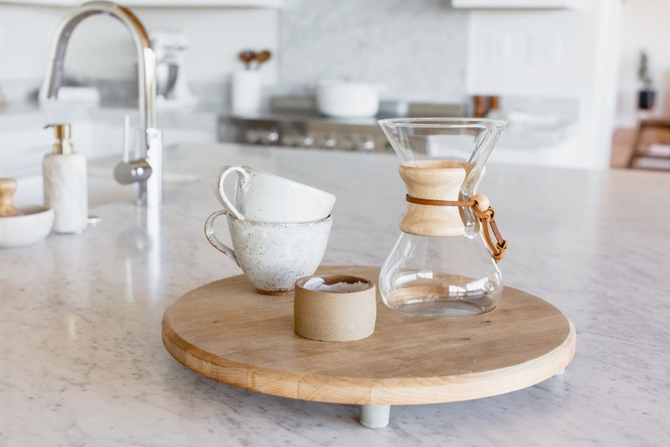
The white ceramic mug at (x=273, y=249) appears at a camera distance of 4.8 ft.
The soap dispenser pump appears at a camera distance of 6.3 ft.
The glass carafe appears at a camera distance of 4.6 ft.
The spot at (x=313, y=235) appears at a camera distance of 4.8 ft.
